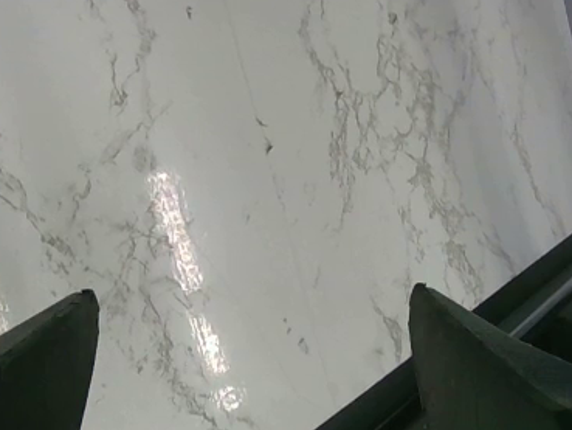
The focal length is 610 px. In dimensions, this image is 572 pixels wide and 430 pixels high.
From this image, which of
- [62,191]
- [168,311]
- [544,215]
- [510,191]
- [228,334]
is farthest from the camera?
[544,215]

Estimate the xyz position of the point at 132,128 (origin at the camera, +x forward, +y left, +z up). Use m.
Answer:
(0.283, 0.072, 0.041)

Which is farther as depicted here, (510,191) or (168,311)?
(510,191)

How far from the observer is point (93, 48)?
273mm

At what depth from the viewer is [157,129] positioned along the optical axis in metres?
0.292

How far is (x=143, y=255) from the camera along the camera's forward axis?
27.8 centimetres

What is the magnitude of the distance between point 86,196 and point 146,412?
0.329 feet

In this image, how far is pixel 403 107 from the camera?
44.4 centimetres

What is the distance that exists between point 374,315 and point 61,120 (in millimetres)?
229

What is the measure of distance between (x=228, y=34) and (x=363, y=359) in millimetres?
209

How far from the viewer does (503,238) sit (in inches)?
20.70

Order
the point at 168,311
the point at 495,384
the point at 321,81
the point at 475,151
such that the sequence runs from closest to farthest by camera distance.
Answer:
the point at 495,384 < the point at 168,311 < the point at 321,81 < the point at 475,151

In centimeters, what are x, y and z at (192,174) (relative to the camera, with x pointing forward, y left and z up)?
(30.4, 4.7, 2.0)

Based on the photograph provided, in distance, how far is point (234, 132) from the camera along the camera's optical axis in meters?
0.327

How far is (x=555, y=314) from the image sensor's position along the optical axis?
564mm

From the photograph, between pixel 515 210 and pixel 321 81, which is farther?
pixel 515 210

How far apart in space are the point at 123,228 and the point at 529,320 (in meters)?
0.393

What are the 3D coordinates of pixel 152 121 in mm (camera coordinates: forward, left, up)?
(291, 64, 45)

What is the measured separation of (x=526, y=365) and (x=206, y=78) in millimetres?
254

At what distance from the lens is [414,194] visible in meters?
0.439

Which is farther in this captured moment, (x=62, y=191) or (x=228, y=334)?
(x=228, y=334)

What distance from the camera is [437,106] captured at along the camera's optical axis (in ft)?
1.561

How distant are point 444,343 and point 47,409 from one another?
0.253ft
